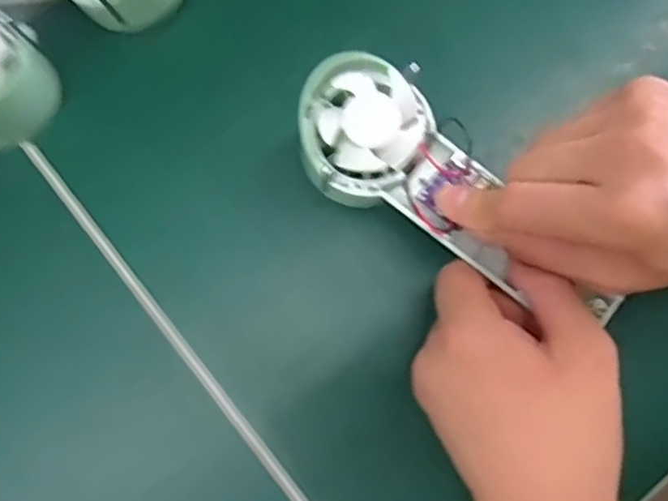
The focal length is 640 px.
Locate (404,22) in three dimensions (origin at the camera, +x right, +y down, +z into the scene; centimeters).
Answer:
(5.6, -18.3, 51.4)

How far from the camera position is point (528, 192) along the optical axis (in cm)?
25.9

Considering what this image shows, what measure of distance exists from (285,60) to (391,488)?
33.8 centimetres

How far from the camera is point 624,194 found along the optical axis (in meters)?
0.235

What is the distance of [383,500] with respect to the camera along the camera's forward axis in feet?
1.023

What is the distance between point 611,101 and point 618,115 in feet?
0.052

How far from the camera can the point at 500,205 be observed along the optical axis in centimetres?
26.9

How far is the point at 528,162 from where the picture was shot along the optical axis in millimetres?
264

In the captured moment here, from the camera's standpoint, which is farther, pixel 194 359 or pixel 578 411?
pixel 194 359

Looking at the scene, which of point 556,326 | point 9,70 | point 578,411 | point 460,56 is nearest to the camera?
point 578,411

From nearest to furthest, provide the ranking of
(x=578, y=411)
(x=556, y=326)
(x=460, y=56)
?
(x=578, y=411), (x=556, y=326), (x=460, y=56)

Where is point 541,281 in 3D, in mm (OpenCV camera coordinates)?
(92, 14, 286)

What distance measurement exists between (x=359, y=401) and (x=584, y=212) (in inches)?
5.72

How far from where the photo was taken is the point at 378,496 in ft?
1.024

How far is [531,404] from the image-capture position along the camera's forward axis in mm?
247

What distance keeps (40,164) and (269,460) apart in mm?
193

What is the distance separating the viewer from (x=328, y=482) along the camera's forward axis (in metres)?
0.310

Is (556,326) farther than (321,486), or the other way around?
(321,486)

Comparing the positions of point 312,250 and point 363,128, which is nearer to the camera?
point 363,128

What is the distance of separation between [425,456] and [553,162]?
156 millimetres

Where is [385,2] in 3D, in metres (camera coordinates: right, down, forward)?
(0.040, -0.194, 0.499)

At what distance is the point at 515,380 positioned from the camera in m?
0.249

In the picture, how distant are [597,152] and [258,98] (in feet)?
0.997
